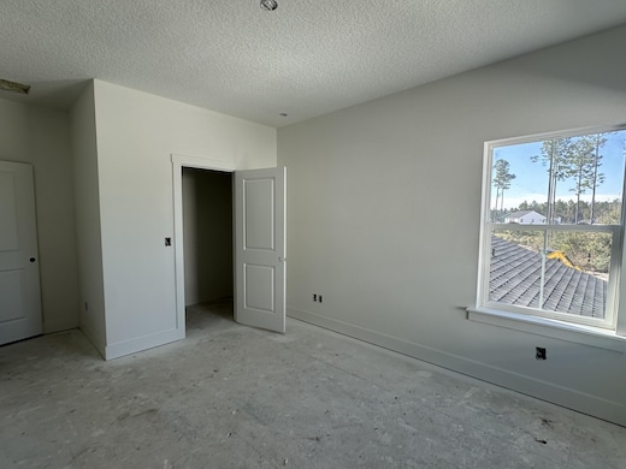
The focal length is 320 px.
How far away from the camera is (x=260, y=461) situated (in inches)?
70.0

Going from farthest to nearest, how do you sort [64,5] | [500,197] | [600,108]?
[500,197] > [600,108] > [64,5]

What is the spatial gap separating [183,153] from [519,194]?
329 centimetres

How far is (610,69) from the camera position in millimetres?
2253

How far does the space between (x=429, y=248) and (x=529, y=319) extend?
3.16ft

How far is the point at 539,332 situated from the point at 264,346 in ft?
8.13

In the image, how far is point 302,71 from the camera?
2810mm

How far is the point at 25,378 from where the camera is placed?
8.41 ft

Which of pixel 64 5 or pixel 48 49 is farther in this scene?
pixel 48 49

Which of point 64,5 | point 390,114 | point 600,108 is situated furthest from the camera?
point 390,114

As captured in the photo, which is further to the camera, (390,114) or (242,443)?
(390,114)

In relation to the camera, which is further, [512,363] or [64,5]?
[512,363]

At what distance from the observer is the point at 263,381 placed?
2649 mm

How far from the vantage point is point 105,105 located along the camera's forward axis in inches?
114

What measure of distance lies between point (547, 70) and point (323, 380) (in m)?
2.98

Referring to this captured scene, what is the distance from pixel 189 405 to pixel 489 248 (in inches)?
110

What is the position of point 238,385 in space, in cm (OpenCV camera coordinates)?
(-63, 127, 258)

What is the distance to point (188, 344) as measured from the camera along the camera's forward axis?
11.0ft

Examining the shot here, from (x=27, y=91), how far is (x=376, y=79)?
3429 mm

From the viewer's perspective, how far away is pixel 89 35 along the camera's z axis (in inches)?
85.2

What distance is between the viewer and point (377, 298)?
11.5ft

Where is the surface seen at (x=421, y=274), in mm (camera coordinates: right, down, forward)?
(1062, 405, 3157)

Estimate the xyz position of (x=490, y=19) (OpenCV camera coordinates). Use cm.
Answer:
(112, -136, 212)
